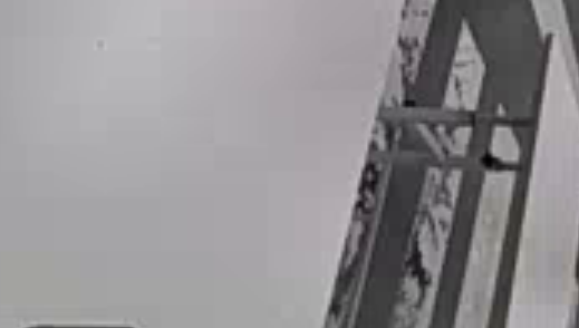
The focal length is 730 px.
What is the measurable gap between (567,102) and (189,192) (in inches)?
48.94

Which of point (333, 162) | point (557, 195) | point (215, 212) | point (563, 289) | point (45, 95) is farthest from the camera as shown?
point (563, 289)

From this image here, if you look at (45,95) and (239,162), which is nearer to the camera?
(45,95)

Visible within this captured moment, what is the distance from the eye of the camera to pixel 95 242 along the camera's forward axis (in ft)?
1.341

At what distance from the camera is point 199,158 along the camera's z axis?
47.6 centimetres

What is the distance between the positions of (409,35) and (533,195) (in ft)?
4.856

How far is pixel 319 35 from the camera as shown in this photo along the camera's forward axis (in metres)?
0.589

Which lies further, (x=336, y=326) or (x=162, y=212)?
(x=336, y=326)

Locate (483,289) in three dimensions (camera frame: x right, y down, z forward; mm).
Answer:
(995, 643, 3663)

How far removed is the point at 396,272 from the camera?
2.664 meters

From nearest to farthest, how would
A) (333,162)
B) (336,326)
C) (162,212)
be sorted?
(162,212) → (333,162) → (336,326)

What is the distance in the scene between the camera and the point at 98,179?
1.337ft

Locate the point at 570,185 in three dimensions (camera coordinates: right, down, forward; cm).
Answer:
(64.5, 5.2, 160.3)

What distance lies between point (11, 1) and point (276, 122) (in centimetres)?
23.1

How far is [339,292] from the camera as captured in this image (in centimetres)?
226.6

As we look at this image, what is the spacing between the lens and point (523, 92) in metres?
4.142

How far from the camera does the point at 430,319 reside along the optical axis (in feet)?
9.782

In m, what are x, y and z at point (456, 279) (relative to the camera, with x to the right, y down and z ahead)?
(0.758, 0.521, 3.249)

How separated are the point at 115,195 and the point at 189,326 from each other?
11.1 centimetres

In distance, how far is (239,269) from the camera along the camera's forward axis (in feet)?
1.707

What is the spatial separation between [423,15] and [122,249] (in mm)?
2499

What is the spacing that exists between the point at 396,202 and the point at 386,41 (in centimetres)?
197.7

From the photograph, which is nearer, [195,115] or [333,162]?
[195,115]
